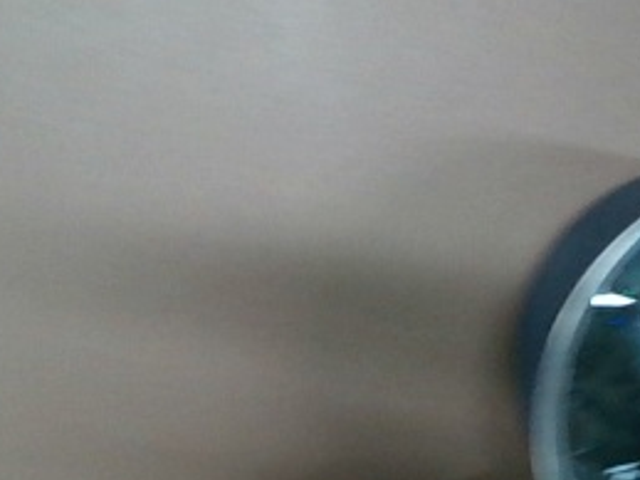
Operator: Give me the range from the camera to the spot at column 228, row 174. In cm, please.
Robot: 38.3 centimeters
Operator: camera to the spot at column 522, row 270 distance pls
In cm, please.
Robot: 38.8 centimeters
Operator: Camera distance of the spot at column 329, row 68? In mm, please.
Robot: 378 millimeters
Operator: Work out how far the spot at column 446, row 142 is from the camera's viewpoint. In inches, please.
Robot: 15.0 inches
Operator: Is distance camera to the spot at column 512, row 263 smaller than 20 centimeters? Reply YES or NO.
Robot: NO
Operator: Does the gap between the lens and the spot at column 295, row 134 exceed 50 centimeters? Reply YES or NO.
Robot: NO
